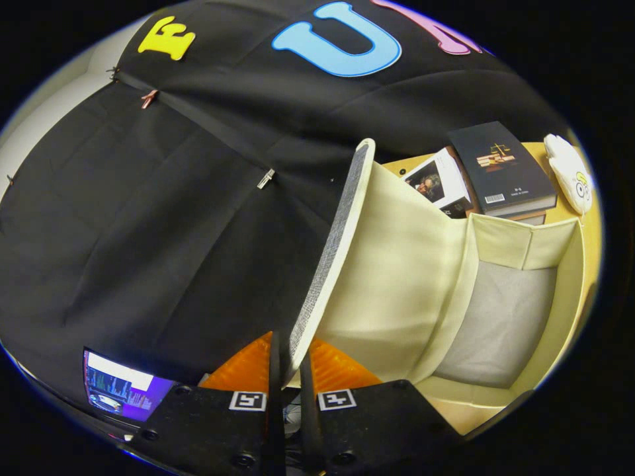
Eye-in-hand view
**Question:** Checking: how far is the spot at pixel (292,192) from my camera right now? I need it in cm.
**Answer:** About 97.1 centimetres

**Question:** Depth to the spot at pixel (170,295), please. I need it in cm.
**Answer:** About 61.4 centimetres

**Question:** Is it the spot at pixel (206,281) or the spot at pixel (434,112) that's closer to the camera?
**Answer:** The spot at pixel (434,112)

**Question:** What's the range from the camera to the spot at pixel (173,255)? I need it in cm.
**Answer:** About 64.3 centimetres

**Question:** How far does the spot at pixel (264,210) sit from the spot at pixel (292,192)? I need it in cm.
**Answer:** About 17.6 centimetres

